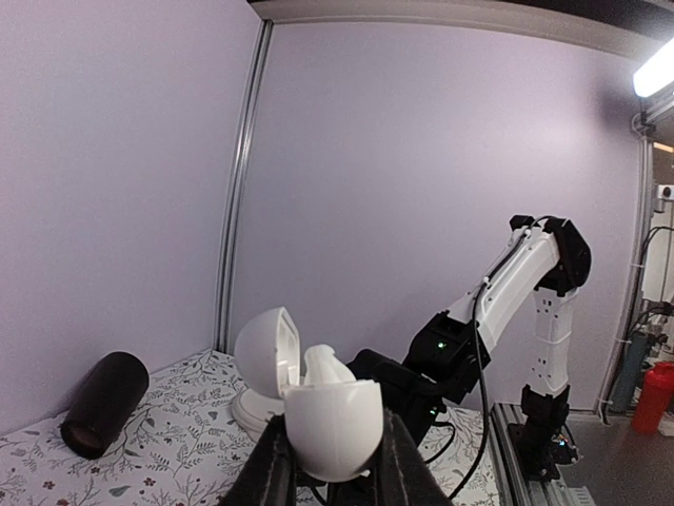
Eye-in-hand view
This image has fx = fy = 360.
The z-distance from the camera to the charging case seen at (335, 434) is 7.1 centimeters.
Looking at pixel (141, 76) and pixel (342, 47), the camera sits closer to pixel (141, 76).
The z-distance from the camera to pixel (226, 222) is 91.4 centimeters.
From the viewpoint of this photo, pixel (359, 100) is 83.5 centimeters away.
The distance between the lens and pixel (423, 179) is 79.8 centimeters.
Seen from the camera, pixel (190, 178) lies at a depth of 74.9 centimeters.
